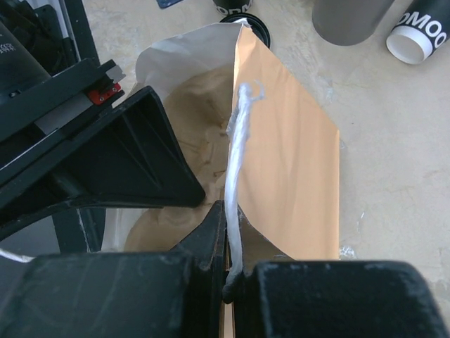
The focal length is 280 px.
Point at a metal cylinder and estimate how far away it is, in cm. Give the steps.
Location: (344, 22)
Edges: (313, 22), (379, 22)
Size in the image = 379 - 313 = 66 px
Real size ≈ 9.5 cm
Distance = focal length · real size / size in the image = 280 · 9.5 / 66 = 40.3 cm
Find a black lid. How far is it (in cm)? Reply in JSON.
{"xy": [260, 29], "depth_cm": 43.5}
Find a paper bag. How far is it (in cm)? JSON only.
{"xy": [195, 70], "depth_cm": 20.9}
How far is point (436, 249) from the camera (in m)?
0.396
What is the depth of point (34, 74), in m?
0.120
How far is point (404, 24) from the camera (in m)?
0.378
